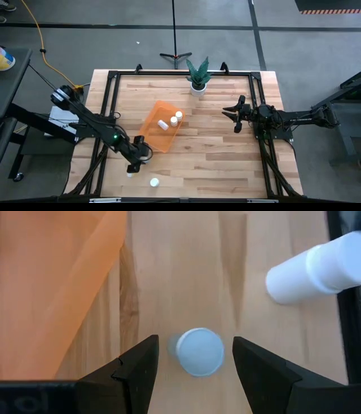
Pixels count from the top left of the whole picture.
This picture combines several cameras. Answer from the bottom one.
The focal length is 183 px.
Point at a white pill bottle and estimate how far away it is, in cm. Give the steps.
Location: (198, 351)
Opposite edges: (180, 365), (217, 333)
Span in pixels = √((217 - 180)² + (365 - 333)²) = 49 px
True span ≈ 2.8 cm
Depth = focal length × true span / span in pixels = 183 × 2.8 / 49 = 10.5 cm
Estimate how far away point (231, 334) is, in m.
0.174
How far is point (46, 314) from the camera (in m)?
0.140
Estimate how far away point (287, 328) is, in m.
0.189
